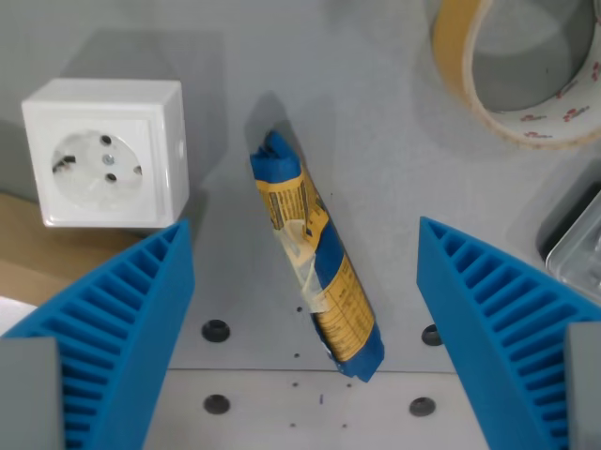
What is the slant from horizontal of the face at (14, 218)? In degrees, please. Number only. 87
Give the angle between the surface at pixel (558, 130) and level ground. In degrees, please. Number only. 87
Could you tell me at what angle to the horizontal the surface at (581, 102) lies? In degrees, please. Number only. 90
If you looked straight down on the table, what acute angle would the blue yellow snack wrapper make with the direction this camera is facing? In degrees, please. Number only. 20
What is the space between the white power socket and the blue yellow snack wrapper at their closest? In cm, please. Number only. 3.3
